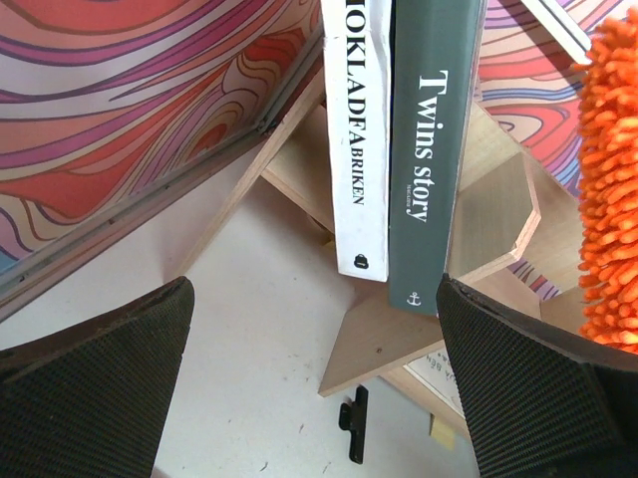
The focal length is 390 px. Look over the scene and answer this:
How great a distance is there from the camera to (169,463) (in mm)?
392

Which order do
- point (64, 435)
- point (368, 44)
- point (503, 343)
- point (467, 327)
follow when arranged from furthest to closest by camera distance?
point (368, 44) → point (467, 327) → point (503, 343) → point (64, 435)

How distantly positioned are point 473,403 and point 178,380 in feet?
1.30

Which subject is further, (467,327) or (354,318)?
(354,318)

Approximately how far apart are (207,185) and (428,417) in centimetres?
51.0

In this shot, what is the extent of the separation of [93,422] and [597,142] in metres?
0.37

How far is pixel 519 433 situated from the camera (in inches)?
3.46

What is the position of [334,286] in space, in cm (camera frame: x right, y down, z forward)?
(2.6, 8.0, 65.8)

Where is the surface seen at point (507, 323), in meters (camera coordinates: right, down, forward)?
(0.046, 0.021, 0.095)

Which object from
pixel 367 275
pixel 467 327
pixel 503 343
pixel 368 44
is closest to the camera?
pixel 503 343

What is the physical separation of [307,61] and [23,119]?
1.786 ft

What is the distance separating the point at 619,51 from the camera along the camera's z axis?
0.29 m

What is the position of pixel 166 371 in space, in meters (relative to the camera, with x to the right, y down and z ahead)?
(-0.048, 0.042, 0.123)

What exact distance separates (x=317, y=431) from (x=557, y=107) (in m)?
0.64

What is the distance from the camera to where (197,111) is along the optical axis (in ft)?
1.80

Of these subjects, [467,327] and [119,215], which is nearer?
[467,327]

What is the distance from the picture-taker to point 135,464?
0.10 m

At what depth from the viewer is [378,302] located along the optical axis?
0.56 meters

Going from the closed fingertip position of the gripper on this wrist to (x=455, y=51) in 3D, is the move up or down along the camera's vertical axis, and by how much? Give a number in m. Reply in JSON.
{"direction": "up", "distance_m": 0.106}

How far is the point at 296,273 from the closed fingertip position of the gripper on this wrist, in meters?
0.48

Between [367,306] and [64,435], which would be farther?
[367,306]

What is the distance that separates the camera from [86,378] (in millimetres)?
81

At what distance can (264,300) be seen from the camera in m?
0.56

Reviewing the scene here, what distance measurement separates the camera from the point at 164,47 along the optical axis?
1.213 ft

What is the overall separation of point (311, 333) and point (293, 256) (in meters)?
0.13

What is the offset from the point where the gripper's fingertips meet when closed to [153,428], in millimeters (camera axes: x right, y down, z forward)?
(-47, 38, -36)

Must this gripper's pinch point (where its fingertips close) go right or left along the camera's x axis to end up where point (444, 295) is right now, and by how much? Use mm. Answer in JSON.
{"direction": "right", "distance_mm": 47}
